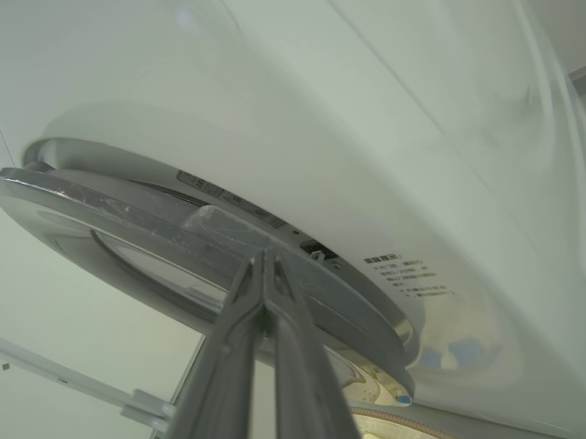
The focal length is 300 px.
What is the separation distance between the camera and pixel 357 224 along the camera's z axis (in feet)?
0.508

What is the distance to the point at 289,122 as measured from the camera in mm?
120

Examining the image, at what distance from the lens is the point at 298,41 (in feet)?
0.353

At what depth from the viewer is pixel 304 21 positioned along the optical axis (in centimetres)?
11.1

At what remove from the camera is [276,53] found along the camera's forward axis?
103 millimetres

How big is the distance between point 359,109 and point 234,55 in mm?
52

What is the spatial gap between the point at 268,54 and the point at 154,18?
0.044m

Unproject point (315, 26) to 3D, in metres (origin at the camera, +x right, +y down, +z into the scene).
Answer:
(0.009, -0.073, 0.114)

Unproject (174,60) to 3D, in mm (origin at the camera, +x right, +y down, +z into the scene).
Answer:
(-45, -61, 112)

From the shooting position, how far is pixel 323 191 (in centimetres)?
14.5

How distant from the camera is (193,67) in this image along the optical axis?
11.2 cm

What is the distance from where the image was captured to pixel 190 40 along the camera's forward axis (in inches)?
4.12

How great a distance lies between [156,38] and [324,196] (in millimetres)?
95

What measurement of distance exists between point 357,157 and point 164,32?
0.086 m

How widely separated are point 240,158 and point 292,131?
3.2 centimetres

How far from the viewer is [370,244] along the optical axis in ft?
0.526

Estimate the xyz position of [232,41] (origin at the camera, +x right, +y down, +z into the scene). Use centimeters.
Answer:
(-2.0, -6.0, 9.9)
